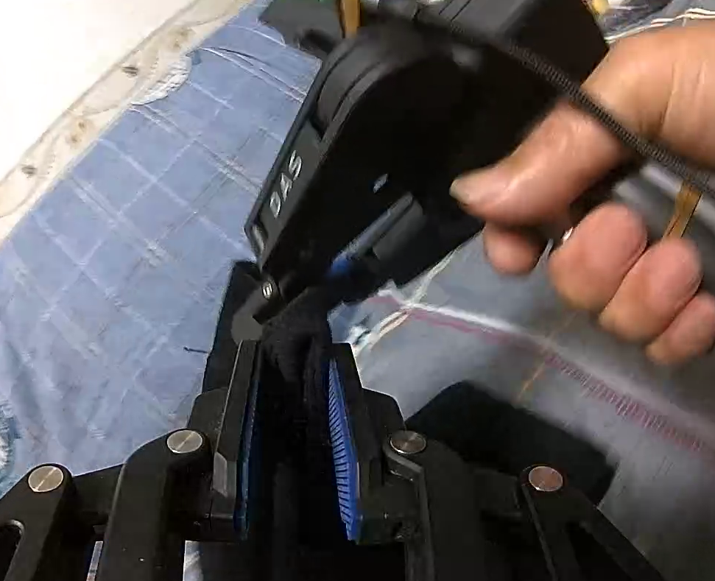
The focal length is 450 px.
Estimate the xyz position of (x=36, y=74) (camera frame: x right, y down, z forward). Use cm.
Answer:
(-63.8, -43.0, 66.7)

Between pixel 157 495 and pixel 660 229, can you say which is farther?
pixel 660 229

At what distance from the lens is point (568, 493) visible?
0.075 m

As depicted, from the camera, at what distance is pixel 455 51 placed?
92 millimetres

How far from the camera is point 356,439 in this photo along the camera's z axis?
91 mm

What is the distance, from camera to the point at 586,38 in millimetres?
88

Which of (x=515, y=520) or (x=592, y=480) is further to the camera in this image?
(x=592, y=480)

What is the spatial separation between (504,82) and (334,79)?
0.128 feet

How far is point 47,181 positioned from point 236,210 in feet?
1.465

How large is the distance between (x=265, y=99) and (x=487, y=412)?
530 mm

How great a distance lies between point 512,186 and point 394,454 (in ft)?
0.207

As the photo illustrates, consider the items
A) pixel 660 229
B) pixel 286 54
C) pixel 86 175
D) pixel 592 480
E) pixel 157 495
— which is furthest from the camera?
pixel 286 54

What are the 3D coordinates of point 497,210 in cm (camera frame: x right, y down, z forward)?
(3.3, -1.8, 10.3)

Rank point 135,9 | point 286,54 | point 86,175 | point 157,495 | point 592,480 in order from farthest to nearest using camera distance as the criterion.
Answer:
point 135,9, point 286,54, point 86,175, point 592,480, point 157,495

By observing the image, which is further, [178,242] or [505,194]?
[178,242]

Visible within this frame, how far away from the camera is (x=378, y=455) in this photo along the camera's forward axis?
88 mm

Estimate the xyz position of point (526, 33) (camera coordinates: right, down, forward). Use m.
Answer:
(0.040, -0.056, 0.085)

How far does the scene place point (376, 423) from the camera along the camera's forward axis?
0.318 feet

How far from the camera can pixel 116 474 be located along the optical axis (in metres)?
0.077

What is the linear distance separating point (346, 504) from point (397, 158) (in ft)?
0.262

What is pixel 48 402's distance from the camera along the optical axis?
1.570ft

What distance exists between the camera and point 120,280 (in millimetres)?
529

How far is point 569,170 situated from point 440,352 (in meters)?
0.284
